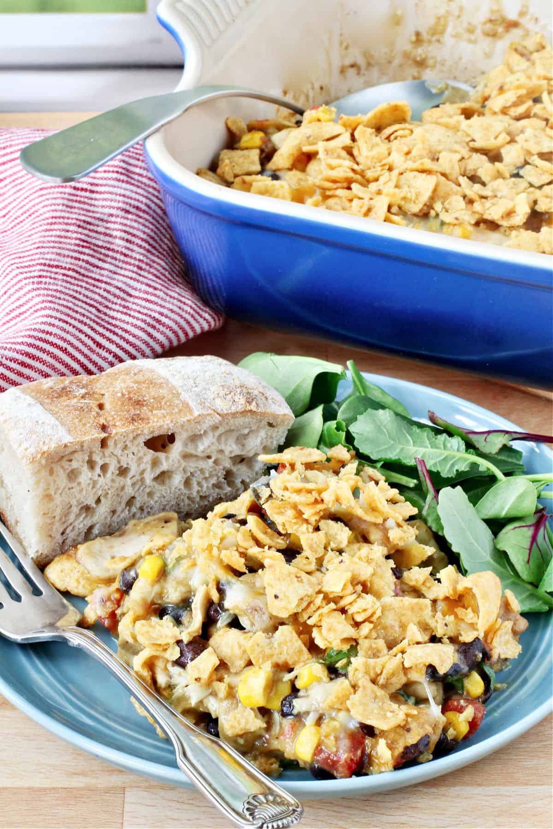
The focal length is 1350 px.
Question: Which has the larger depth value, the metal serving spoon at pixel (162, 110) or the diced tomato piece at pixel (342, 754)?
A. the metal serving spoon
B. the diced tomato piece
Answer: A

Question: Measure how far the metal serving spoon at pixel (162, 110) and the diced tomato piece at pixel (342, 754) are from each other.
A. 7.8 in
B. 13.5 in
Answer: B

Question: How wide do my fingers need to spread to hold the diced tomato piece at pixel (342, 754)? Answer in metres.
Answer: 0.013 m

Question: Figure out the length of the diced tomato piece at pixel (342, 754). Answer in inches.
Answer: 0.7 in

